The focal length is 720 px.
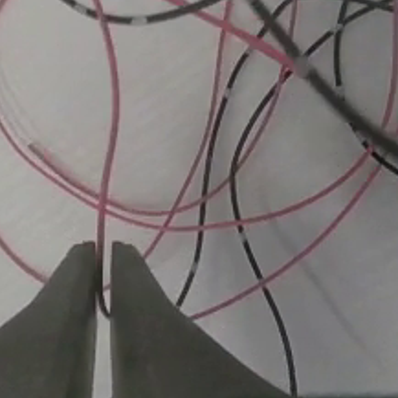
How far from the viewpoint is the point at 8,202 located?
212 mm

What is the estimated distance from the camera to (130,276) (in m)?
0.128

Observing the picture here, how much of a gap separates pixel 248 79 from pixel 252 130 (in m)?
0.014

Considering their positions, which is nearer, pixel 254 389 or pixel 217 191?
pixel 254 389

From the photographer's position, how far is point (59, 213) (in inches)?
8.19

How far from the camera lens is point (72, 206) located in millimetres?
207

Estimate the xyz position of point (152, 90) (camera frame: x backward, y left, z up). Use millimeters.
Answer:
(-202, 13, 30)

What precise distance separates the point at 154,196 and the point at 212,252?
0.022 m

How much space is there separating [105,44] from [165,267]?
66 mm

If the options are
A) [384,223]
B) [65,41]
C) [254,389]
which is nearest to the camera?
[254,389]

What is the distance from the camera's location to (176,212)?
19.9 cm

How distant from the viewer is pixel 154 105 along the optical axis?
20.1 cm

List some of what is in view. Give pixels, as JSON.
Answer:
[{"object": "red strand", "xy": [114, 92]}]

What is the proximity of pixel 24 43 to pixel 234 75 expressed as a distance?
0.214ft

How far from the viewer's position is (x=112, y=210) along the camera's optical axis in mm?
204

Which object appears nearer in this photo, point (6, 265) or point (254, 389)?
point (254, 389)

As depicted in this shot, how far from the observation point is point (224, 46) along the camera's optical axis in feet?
0.645

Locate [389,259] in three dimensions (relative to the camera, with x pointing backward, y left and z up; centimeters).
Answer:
(-18.6, -4.7, -1.5)
